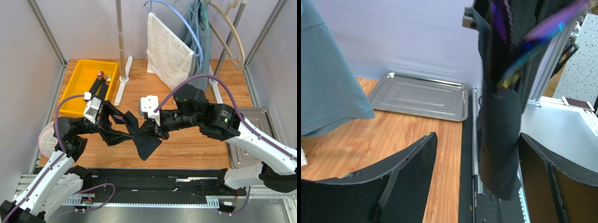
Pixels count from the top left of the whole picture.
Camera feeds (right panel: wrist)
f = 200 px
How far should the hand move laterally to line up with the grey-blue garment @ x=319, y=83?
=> 31.0 cm to the left.
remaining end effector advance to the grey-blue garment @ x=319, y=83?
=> Around 20.8 cm.
